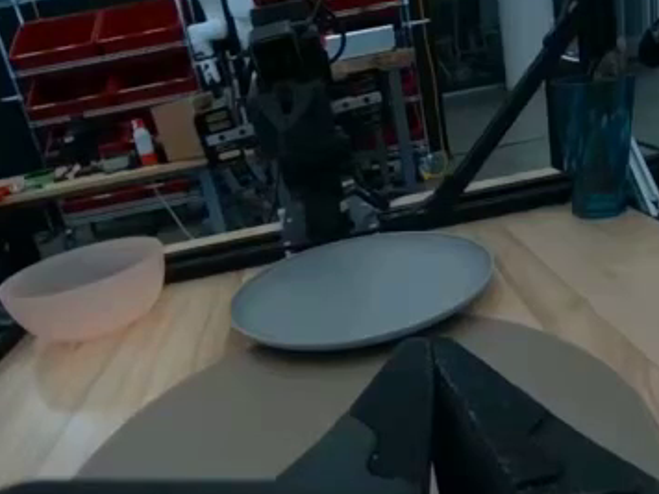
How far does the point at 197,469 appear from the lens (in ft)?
1.309

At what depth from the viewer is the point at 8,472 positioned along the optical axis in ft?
1.477

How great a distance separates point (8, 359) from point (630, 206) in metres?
0.717

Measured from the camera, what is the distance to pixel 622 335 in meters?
0.438

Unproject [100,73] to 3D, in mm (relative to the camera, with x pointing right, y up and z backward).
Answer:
(-1493, 1145, -4125)

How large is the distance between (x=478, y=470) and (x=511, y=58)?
531.7cm

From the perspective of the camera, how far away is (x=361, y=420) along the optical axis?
7.3cm

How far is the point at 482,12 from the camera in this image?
4.883 m

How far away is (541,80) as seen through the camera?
71.3cm

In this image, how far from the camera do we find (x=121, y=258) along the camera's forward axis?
29.64 inches

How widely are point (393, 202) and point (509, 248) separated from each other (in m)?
0.241

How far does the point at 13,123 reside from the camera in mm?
4318

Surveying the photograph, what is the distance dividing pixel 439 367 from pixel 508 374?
0.356 m

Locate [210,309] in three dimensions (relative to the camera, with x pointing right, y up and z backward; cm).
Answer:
(-12.8, -6.9, -66.6)

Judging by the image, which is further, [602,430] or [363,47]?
[363,47]

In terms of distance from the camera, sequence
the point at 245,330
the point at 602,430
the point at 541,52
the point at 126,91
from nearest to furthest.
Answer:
the point at 602,430 < the point at 245,330 < the point at 541,52 < the point at 126,91

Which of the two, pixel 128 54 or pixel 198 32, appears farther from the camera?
pixel 128 54

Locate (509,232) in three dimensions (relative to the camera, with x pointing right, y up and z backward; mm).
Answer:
(216, 18, -702)

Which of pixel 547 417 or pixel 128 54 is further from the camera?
pixel 128 54

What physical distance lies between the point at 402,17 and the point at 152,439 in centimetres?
382.4

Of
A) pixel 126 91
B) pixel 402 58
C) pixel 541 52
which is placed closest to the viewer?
pixel 541 52

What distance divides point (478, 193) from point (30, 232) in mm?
2868

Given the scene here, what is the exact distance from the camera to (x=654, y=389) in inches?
14.64
